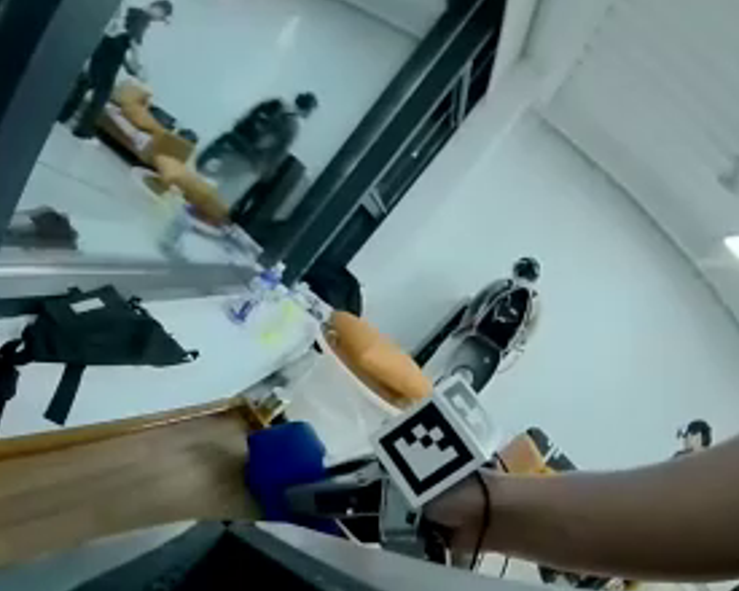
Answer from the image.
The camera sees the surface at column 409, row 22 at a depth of 1.73 meters.
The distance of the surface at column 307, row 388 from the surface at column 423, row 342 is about 1.67 meters.
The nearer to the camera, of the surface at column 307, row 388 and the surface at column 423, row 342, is the surface at column 307, row 388.
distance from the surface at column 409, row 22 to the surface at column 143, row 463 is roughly 2.02 meters
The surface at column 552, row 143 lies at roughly 3.38 meters from the camera.
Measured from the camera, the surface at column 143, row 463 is 0.28 meters away.
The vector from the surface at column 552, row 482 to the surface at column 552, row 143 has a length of 3.65 meters.
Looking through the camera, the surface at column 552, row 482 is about 0.28 meters away.
